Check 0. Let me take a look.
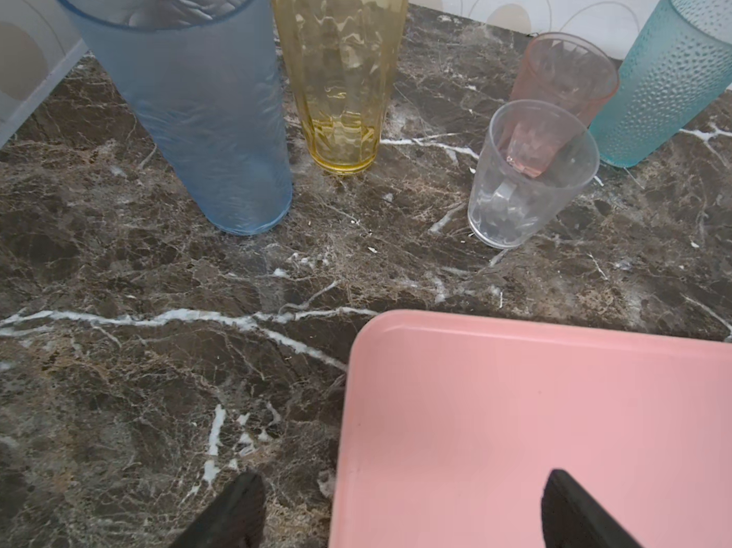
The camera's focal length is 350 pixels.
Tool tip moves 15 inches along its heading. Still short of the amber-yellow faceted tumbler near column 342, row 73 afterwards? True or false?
False

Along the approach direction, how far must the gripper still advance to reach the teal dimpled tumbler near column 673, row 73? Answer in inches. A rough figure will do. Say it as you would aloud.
Nine inches

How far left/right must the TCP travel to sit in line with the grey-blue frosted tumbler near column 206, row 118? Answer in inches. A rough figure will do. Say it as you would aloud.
Four inches left

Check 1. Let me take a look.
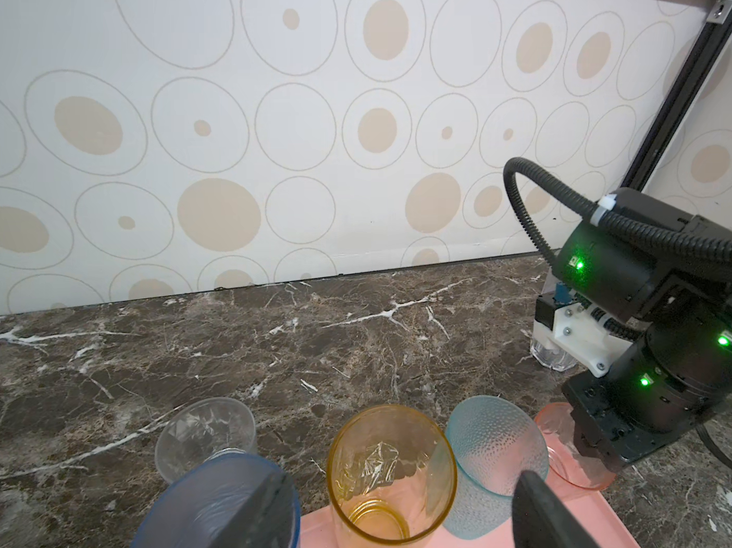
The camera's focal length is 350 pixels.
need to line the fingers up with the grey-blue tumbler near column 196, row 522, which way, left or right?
Left

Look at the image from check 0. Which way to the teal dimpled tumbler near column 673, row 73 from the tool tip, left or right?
Right

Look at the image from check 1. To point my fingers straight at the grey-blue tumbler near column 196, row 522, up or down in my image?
Down

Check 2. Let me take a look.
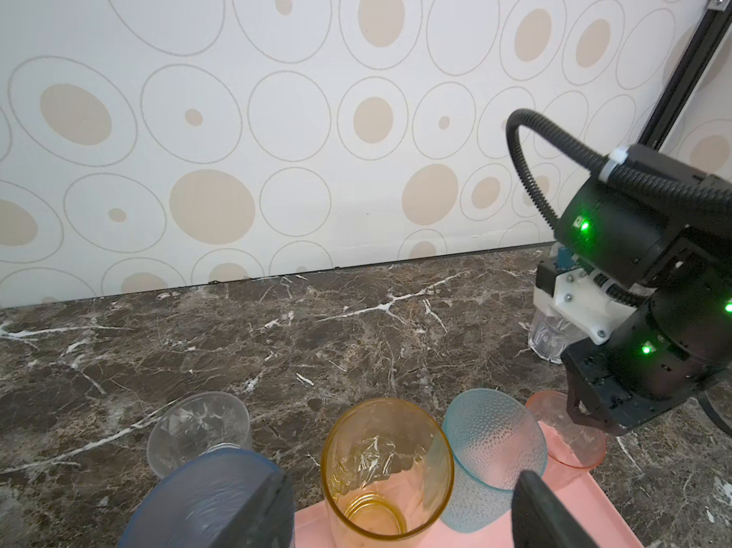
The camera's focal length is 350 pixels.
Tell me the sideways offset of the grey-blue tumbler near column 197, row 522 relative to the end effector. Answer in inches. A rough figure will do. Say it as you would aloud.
Five inches left

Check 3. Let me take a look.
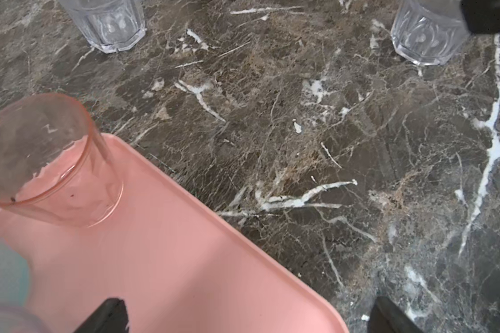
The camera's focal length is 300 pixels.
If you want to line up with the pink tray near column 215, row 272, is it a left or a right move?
Left

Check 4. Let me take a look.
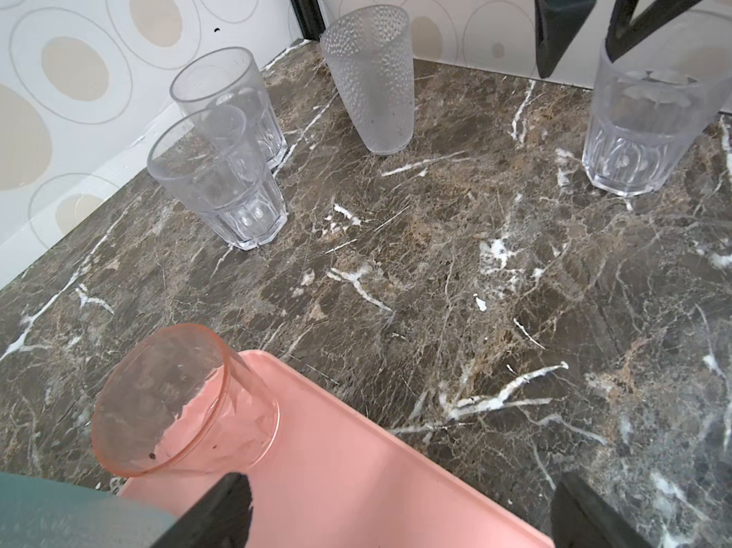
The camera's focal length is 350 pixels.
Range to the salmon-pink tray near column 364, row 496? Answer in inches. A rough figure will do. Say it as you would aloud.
Eight inches

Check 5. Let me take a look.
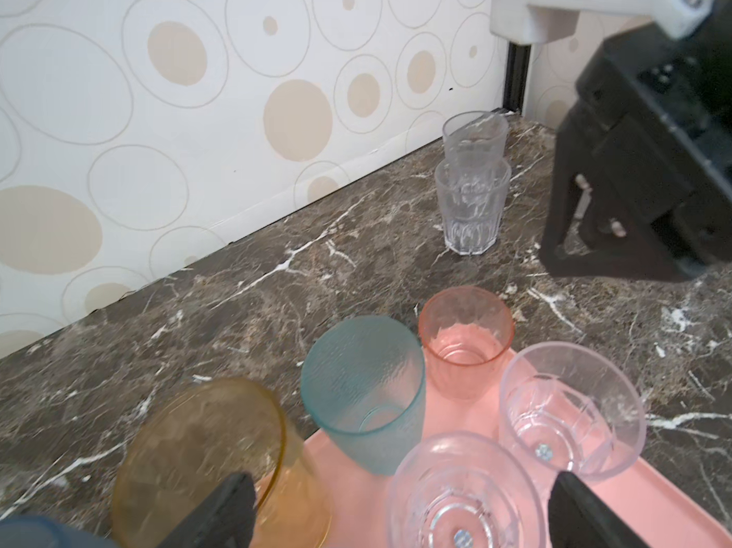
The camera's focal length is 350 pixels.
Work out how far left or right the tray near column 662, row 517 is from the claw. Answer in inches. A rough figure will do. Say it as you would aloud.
Seven inches right

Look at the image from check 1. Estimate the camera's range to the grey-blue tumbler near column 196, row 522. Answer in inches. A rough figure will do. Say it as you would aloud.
Eight inches

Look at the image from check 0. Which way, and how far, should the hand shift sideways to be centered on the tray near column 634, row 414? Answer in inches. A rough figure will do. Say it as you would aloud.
Six inches right

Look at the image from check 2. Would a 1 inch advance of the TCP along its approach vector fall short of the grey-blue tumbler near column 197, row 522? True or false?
True

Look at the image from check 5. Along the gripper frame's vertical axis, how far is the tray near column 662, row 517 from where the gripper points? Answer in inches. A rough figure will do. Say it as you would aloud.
Six inches down

